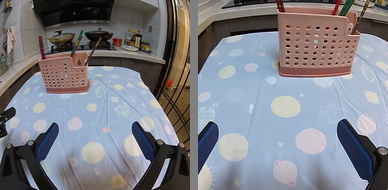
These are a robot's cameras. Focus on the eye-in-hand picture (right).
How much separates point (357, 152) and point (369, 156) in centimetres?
1.3

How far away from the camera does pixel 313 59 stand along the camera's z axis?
308 mm

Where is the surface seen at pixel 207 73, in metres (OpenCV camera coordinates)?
(-0.222, -0.051, 0.330)

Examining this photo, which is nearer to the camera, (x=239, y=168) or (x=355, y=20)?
(x=239, y=168)

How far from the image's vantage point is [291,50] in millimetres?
289

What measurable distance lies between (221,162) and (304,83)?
0.23 metres

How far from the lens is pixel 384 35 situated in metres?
0.80

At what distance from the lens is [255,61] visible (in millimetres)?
371

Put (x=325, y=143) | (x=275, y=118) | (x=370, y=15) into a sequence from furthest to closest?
(x=370, y=15) → (x=275, y=118) → (x=325, y=143)

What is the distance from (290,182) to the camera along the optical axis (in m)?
0.18

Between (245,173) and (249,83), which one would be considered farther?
(249,83)

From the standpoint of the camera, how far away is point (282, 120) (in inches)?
9.84

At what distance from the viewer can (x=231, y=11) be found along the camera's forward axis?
1.951 feet

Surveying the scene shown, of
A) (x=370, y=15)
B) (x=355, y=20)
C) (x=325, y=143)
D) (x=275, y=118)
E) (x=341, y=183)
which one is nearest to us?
(x=341, y=183)

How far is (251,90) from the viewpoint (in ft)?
0.97

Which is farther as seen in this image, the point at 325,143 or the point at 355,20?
the point at 355,20

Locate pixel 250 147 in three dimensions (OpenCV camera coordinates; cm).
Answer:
(-6.4, 8.3, 21.0)

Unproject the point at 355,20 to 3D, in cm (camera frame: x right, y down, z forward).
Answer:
(15.6, -17.0, 29.2)

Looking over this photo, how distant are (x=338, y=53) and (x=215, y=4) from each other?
3.357 ft

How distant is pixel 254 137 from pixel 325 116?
5.03 inches

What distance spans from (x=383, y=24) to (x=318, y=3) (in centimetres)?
45.7

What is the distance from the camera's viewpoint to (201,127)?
0.22 m

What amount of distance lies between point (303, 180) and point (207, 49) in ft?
2.24
